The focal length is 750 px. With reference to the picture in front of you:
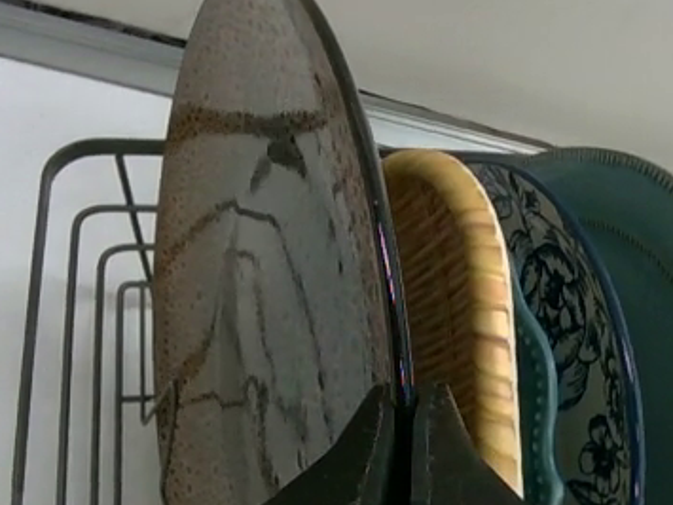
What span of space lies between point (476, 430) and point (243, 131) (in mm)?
112

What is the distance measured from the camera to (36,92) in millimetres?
480

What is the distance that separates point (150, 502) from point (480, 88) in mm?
332

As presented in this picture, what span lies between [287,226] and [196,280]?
82mm

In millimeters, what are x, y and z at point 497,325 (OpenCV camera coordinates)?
(42, 19, 189)

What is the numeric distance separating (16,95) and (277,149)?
32.5 cm

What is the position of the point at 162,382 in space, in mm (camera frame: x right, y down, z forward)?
(-71, 54, 317)

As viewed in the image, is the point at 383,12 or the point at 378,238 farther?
the point at 383,12

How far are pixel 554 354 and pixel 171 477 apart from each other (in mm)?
170

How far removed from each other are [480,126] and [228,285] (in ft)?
1.092

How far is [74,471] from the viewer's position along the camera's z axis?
1.211 feet

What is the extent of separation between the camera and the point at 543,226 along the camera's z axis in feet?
0.759

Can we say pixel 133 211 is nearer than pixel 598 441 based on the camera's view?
No

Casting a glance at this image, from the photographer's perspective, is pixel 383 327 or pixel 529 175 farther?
pixel 529 175

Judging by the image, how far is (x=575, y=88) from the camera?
498mm

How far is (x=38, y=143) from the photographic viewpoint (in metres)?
0.462

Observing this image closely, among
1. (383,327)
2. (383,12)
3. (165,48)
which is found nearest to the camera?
(383,327)

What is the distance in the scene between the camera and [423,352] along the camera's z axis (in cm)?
20.6

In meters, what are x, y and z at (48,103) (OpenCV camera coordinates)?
(-0.169, -0.087, 0.477)

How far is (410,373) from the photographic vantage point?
0.443 ft

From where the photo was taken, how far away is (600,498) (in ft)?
0.645

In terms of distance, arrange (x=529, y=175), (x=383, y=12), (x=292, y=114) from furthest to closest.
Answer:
(x=383, y=12)
(x=529, y=175)
(x=292, y=114)

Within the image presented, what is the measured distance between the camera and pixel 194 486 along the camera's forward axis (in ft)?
0.924
